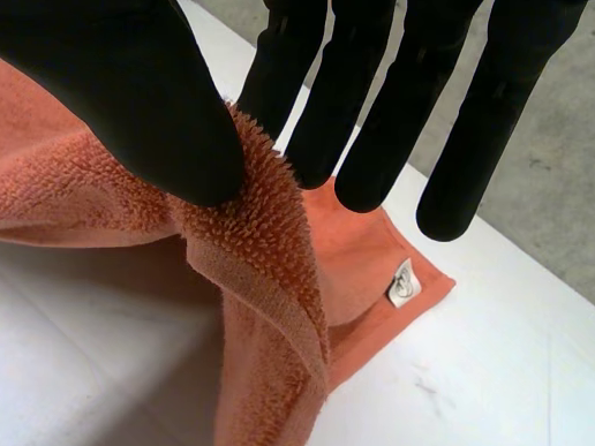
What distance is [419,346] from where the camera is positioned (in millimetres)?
367

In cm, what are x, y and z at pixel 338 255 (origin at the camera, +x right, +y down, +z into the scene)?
(3.5, 2.8, 38.8)

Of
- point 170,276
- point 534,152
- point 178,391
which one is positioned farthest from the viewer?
point 534,152

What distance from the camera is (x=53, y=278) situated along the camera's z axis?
255 millimetres

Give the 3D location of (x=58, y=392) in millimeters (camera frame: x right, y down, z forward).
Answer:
(-113, 80, 214)

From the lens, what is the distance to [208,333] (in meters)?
0.277

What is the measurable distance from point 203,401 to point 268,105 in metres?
0.177

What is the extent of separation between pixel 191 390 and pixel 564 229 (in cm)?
56.8

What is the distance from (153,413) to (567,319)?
51.5 cm

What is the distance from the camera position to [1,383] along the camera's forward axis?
0.206 metres

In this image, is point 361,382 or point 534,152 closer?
point 361,382

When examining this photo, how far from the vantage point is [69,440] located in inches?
7.98

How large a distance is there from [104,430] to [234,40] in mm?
606

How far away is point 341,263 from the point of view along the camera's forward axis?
378 mm

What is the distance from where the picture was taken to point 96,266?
274 millimetres

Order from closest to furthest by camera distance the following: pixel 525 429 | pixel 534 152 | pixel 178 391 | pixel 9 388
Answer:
pixel 9 388 < pixel 178 391 < pixel 525 429 < pixel 534 152

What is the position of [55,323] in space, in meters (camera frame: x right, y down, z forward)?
(-0.127, 0.053, 0.238)

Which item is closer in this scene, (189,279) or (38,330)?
(38,330)

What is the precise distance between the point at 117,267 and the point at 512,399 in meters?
0.330

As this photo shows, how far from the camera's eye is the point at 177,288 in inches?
11.43

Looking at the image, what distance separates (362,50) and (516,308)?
1.495 feet

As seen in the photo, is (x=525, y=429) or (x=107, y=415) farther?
(x=525, y=429)

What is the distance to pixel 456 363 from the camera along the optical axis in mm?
373
